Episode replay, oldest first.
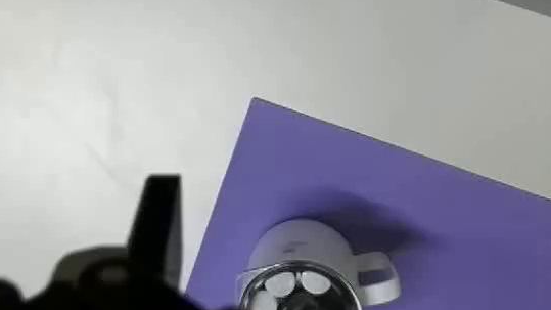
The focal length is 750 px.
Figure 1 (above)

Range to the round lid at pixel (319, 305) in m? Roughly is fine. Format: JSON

{"answer_m": 0.52}

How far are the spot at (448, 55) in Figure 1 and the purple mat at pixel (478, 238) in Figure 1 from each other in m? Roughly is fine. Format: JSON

{"answer_m": 0.15}

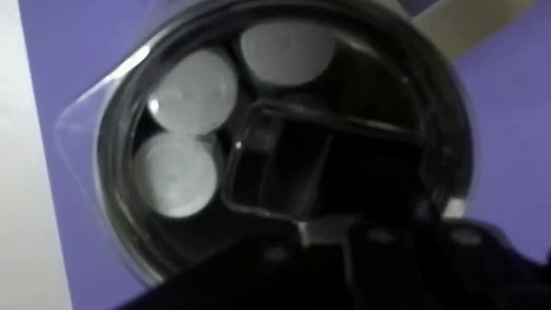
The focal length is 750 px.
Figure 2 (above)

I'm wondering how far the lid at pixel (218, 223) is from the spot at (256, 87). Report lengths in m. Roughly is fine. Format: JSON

{"answer_m": 0.04}

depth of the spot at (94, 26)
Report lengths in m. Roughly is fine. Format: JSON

{"answer_m": 0.25}

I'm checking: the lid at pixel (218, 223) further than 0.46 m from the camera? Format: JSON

{"answer": false}

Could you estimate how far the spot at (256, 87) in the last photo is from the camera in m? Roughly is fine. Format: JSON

{"answer_m": 0.17}

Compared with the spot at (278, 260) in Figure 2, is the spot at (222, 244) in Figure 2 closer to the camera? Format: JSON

{"answer": false}

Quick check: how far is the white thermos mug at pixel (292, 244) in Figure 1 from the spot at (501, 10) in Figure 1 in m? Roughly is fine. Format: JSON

{"answer_m": 0.23}

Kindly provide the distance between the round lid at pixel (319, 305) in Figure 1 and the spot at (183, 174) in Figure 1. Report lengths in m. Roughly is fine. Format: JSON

{"answer_m": 0.16}

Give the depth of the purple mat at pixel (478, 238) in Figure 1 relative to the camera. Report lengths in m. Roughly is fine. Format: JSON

{"answer_m": 0.59}

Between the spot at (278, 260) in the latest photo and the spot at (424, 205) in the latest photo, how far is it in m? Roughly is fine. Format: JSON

{"answer_m": 0.04}

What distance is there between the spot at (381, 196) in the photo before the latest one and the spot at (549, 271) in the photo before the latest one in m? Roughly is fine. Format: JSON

{"answer_m": 0.14}

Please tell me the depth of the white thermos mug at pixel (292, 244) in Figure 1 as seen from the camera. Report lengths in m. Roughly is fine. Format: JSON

{"answer_m": 0.54}

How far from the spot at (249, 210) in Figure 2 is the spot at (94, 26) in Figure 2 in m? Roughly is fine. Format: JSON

{"answer_m": 0.11}

